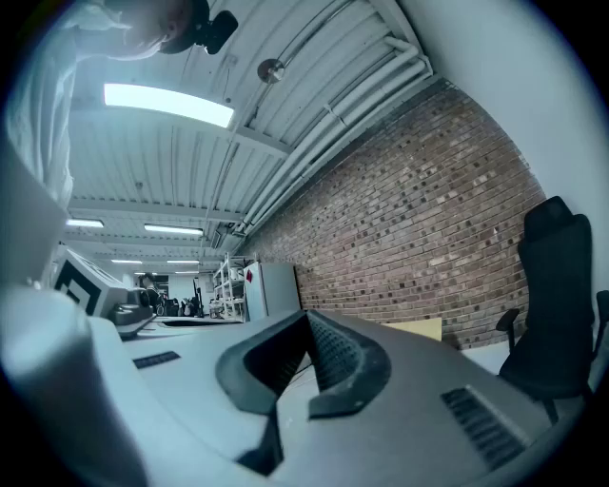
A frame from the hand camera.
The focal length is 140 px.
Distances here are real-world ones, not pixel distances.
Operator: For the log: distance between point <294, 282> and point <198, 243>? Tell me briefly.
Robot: Best guess: 3.40 m.
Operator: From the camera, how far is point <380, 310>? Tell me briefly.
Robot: Depth: 1.14 m.
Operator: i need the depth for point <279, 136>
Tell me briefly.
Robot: Maybe 1.62 m.
